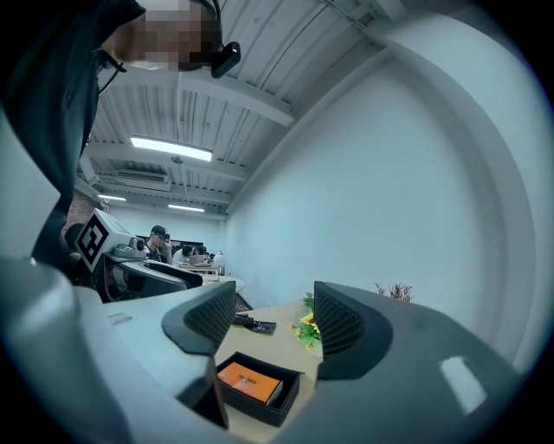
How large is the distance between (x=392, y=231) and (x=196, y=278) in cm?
91.6

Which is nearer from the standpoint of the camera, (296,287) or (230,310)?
(230,310)

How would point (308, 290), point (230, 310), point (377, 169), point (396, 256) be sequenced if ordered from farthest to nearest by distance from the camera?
point (308, 290), point (377, 169), point (396, 256), point (230, 310)

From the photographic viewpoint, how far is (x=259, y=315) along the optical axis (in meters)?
0.719

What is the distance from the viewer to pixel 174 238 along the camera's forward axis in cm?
374.4

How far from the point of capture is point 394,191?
61.6cm

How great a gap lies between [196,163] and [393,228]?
299.5 cm

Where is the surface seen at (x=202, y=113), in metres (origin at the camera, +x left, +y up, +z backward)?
(1.057, 1.495, -1.381)

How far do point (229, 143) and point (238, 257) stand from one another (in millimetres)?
2415

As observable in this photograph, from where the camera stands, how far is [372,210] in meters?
0.732

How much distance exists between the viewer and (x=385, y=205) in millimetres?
660

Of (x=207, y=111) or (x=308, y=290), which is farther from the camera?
(x=207, y=111)

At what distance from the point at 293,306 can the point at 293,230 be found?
0.776 m

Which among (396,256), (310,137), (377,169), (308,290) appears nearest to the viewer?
(396,256)

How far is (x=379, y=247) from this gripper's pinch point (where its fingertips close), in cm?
85.6

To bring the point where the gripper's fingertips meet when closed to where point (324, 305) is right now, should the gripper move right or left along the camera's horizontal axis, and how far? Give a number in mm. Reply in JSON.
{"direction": "right", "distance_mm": 39}

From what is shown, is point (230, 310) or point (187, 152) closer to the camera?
point (230, 310)

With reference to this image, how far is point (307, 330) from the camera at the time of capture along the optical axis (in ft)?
1.299

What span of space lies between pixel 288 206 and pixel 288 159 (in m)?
0.648

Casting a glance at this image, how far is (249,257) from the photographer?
2.375m

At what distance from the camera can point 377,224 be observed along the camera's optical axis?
2.282 ft

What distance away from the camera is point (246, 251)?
2549 mm

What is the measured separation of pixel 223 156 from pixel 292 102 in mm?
1636

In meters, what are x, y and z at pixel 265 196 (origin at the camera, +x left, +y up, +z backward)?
(0.191, 0.370, -2.080)

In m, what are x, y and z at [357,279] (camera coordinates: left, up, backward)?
(-0.541, -0.409, -0.756)

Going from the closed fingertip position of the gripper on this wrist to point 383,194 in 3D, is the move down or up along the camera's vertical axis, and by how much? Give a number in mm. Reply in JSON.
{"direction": "up", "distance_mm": 207}

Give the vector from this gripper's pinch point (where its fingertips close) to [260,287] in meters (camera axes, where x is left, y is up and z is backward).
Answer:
(0.265, -1.038, -1.829)
